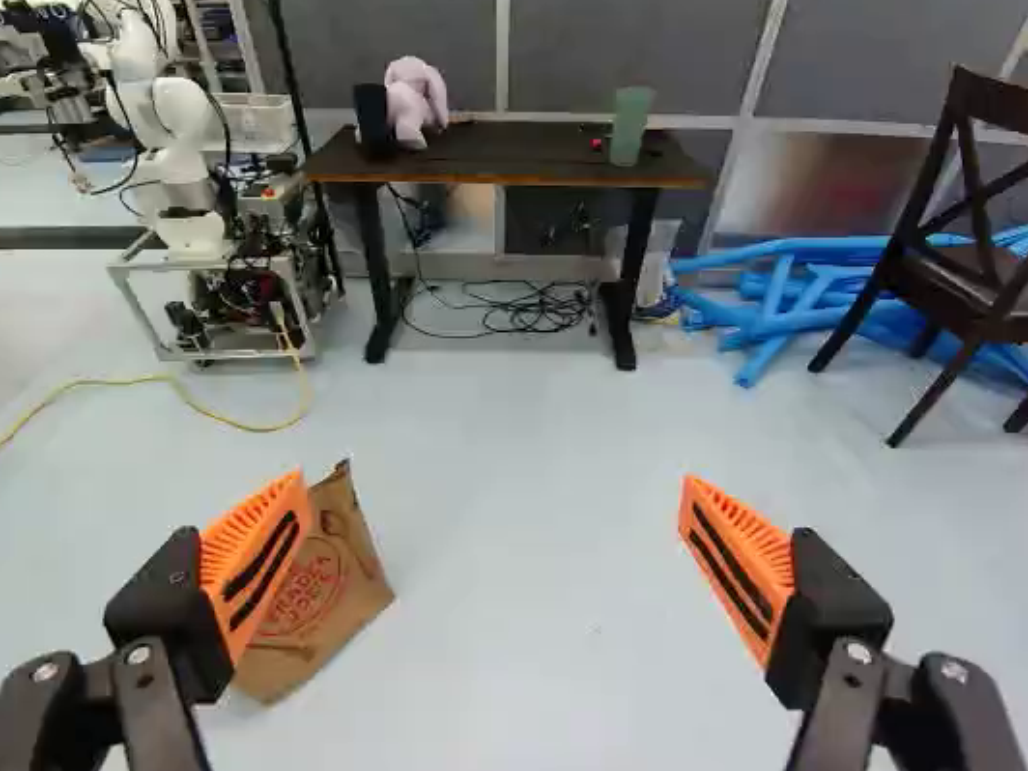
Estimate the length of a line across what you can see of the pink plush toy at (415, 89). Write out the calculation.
Actual size ≈ 26.9 cm
Endpoints: (412, 57), (422, 148)
Apparent size = sqrt((422 - 412)^2 + (148 - 57)^2) = 92 px
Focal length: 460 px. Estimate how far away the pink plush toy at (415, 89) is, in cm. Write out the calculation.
Depth = focal length * actual size / apparent size = 460 * 26.9 / 92 = 134.5 cm
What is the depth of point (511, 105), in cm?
160.0
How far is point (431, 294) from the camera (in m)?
1.965
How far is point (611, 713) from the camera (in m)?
0.844
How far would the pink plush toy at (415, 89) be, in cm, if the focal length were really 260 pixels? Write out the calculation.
Depth = focal length * actual size / apparent size = 260 * 26.9 / 92 = 76.0 cm
